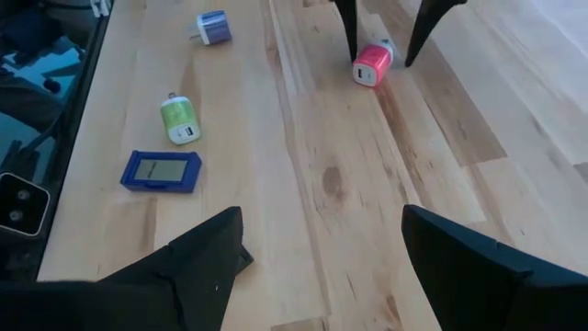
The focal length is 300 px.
What is the depth value of the surface at (131, 207)?

262 mm

distance camera the surface at (480, 283)

69 mm

Tell me the distance between the camera and the surface at (179, 71).

351 mm

Looking at this photo, would you say the surface at (515, 251) is nearer to the camera than the surface at (455, 111)?

yes

Depth estimate for the surface at (264, 91), please.

321 mm

How far off is the surface at (264, 91) from the surface at (179, 71)?

112 mm

Let me know the depth of the surface at (162, 195).

266 mm

